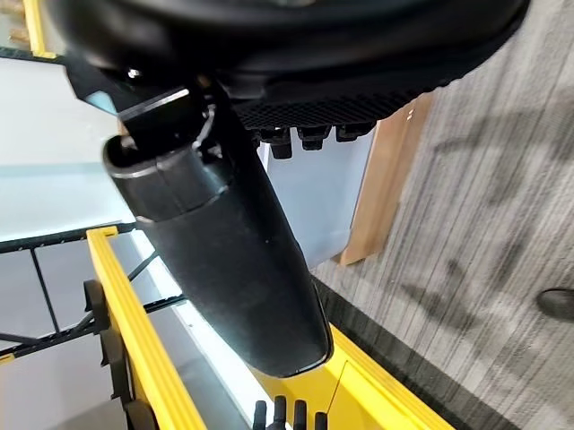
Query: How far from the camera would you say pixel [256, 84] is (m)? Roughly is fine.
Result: 0.06 m
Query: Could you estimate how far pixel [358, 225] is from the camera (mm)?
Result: 645 mm
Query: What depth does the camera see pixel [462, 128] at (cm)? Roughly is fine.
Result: 59 cm
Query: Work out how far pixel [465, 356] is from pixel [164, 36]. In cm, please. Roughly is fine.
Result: 83 cm
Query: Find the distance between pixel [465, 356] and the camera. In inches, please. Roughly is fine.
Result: 26 in
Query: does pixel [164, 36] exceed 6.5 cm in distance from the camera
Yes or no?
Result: no
